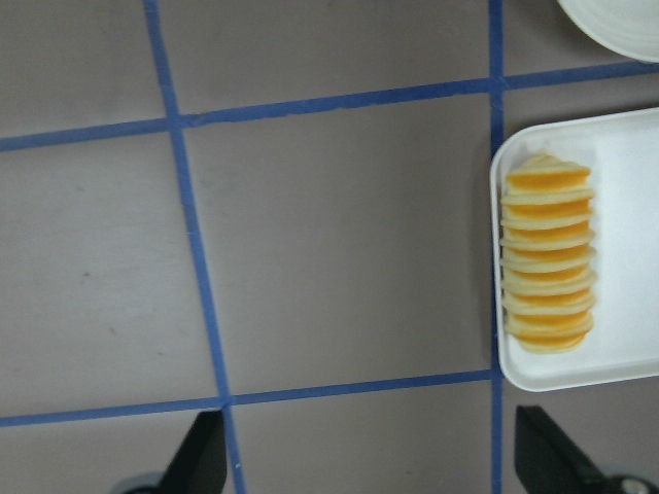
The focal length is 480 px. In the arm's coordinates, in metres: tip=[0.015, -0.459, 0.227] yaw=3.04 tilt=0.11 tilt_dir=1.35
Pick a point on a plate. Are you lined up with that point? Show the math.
Plate: pixel (616, 144)
Going straight down, the gripper lands at: (350, 256)
Gap right in the picture: about 0.199 m
Gap up in the picture: about 0.085 m
Picture right, in the arm's axes = (cos(yaw), sin(yaw)) = (cos(3.04), sin(3.04)) = (-0.995, 0.101)
Picture up, in the arm's axes = (-sin(yaw), cos(yaw)) = (-0.101, -0.995)
Move = gap right * picture right + gap up * picture up = 0.199 * (-0.995, 0.101) + 0.085 * (-0.101, -0.995) = (-0.207, -0.064) m
Target = tip + move = (0.015, -0.459) + (-0.207, -0.064) = (-0.192, -0.523) m
Length of the move = sqrt((-0.207)^2 + (-0.064)^2) = 0.217 m
Lined up (within 0.02 m)? 0.217 >= 0.02, so no
